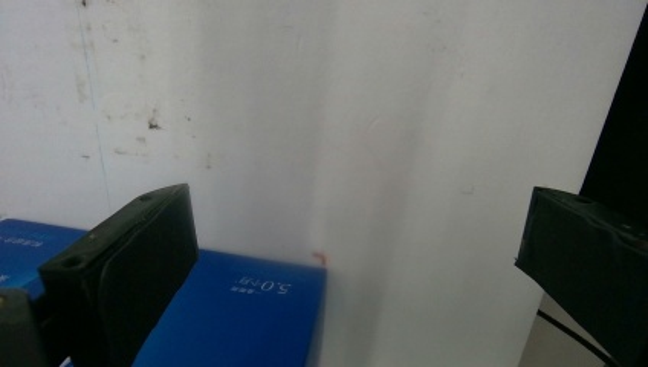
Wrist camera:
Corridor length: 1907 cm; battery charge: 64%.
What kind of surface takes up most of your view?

A pale surface with dark marks

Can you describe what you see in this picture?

Two black gripper jaws stand apart in front of a marked whitish surface, with a flat blue item with pale printing at the lower left and a dark cable at the lower right.

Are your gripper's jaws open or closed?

The gripper's jaws are open, with a wide gap between them.

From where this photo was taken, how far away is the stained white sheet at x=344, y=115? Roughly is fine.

Close to 8 inches.

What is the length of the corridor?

1907 cm

